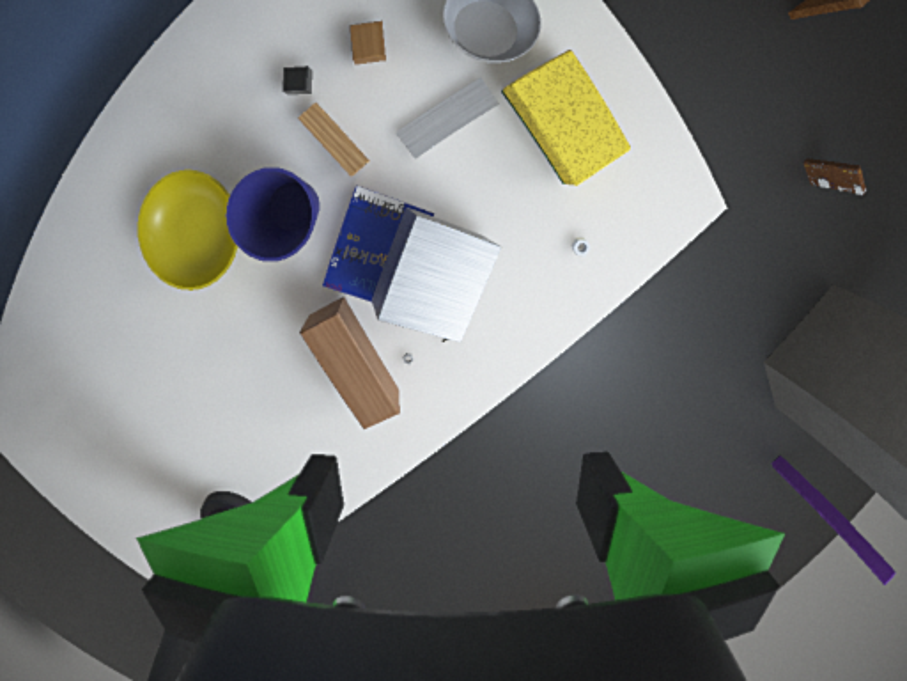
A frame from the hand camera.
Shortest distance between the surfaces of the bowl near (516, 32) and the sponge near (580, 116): 1.6 centimeters
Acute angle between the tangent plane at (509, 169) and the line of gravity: 90 deg
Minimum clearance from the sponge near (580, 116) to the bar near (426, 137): 0.9 centimeters
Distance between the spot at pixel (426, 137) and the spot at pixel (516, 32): 13.4 centimeters
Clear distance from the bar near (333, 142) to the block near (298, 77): 1.2 centimeters
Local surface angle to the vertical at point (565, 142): 90 deg
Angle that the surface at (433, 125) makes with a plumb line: 90 deg
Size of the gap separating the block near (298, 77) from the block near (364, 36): 3.8 centimeters
